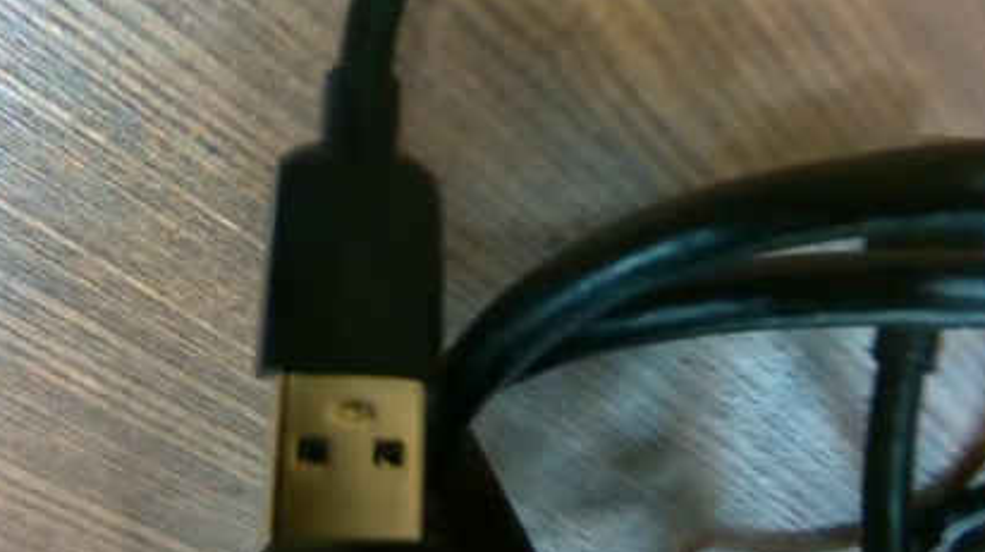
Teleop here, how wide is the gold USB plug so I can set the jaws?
A grasp on the gold USB plug requires a jaw opening of about 1.4 cm.
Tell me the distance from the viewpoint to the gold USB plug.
In camera coordinates, the gold USB plug has a depth of 6.9 cm.
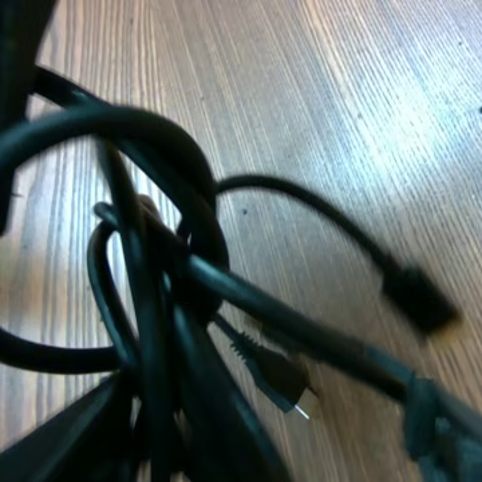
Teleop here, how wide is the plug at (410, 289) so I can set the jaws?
A grasp on the plug at (410, 289) requires a jaw opening of about 2.1 cm.
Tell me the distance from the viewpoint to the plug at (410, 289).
In camera coordinates, the plug at (410, 289) has a depth of 22.1 cm.
